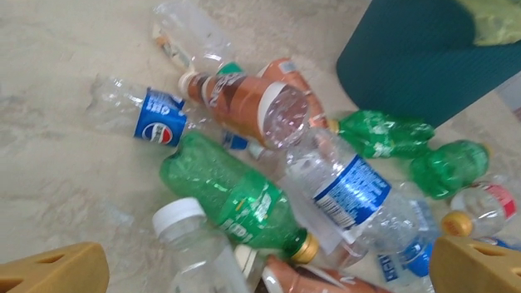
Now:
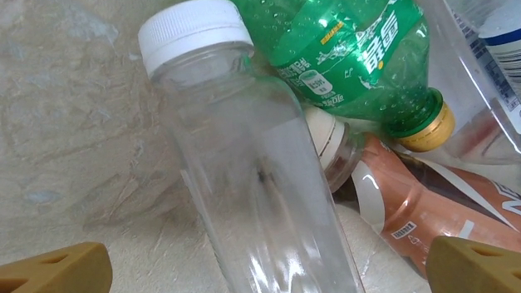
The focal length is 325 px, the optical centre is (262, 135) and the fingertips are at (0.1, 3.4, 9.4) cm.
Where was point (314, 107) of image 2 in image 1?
[240, 244]
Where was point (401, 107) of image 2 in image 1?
[283, 238]
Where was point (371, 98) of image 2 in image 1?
[265, 234]
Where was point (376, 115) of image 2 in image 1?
[273, 244]
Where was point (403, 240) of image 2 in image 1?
out of view
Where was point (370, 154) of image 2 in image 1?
[270, 264]
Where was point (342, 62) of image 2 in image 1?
[247, 218]
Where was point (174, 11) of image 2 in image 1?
[170, 205]
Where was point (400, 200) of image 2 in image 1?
[288, 285]
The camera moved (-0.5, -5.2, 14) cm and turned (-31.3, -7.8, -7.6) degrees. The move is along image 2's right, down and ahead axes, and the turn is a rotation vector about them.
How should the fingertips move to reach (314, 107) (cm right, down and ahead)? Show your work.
Same point in image 1: (240, 244)
Lens distortion: small
Without the rotation = (240, 244) rotated by (31.3, 7.8, 7.6) degrees = (283, 61)
Disparity in y = 61 - 107 = -46 px
Pixels from centre = 61 - 135 = -74 px
Depth = (focal length · move down - pixels from centre · move ahead) / disparity = (325 · (-5.2) - (-74) · 14) / (-46) = (-1690 - (-1036)) / (-46) = -654 / (-46) = 14.2 cm
Right of the camera = (x - centre x) · depth / focal length = (314 - 262) · 14.2 / 325 = 2.3 cm
Down from the camera = (y - centre y) · depth / focal length = (107 - 135) · 14.2 / 325 = -1.2 cm
From the fingertips = (right, down, depth) - fingertips = (2.3, -1.2, 14.2) - (0.1, 3.4, 9.4) = (2.2, -4.6, 4.8) cm
Between the fingers? no
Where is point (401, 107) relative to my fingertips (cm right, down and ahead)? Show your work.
Same point in image 1: (283, 238)
Lens distortion: small
Without the rotation = (283, 238) rotated by (31.3, 7.8, 7.6) degrees = (326, 61)
Disparity in x = 326 - 401 = -75 px
Pixels from centre = 326 - 262 = 64 px
Depth = (focal length · move right - pixels from centre · move ahead) / disparity = (325 · (-0.5) - 64 · 14) / (-75) = (-162.5 - 896) / (-75) = -1058.5 / (-75) = 14.1 cm
Right of the camera = (x - centre x) · depth / focal length = (401 - 262) · 14.1 / 325 = 6.0 cm
Down from the camera = (y - centre y) · depth / focal length = (107 - 135) · 14.1 / 325 = -1.2 cm
From the fingertips = (right, down, depth) - fingertips = (6.0, -1.2, 14.1) - (0.1, 3.4, 9.4) = (5.9, -4.6, 4.7) cm
Between the fingers? no
